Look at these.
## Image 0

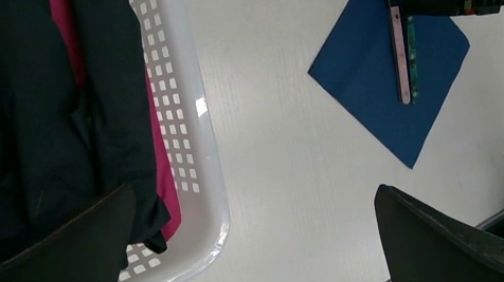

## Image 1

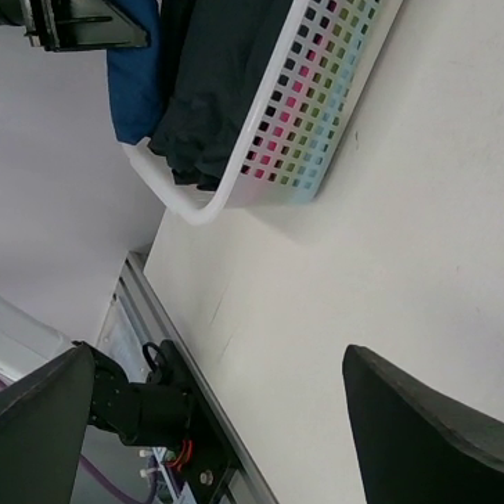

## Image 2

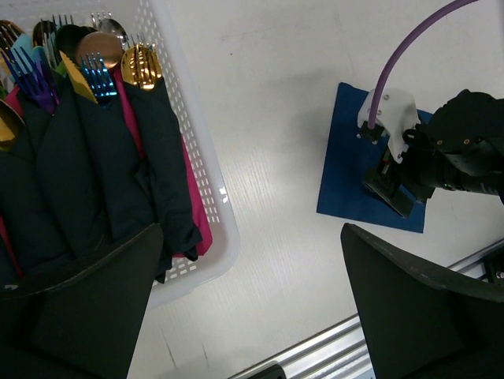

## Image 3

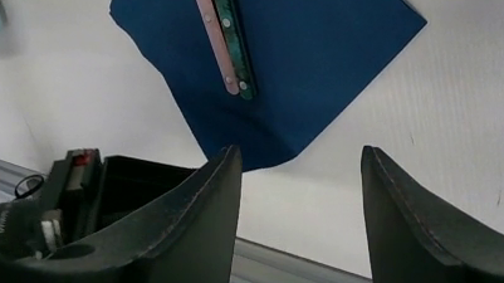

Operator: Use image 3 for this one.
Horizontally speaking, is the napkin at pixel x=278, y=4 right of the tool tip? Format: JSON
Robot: {"value": false}
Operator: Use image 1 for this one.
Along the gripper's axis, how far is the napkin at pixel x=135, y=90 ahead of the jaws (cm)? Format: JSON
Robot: {"value_cm": 37.8}
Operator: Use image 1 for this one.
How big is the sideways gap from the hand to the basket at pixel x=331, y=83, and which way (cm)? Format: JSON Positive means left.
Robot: {"left_cm": -7.7}
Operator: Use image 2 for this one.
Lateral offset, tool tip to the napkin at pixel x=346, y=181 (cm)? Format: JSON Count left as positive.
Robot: {"left_cm": -14.2}
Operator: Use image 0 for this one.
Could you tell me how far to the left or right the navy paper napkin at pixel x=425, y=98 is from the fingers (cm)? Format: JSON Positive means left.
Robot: {"left_cm": -21.4}
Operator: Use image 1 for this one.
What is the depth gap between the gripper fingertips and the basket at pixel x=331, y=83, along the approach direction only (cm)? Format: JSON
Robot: {"value_cm": 27.1}
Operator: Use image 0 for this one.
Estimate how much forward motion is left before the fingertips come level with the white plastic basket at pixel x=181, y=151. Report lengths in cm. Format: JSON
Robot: {"value_cm": 9.5}
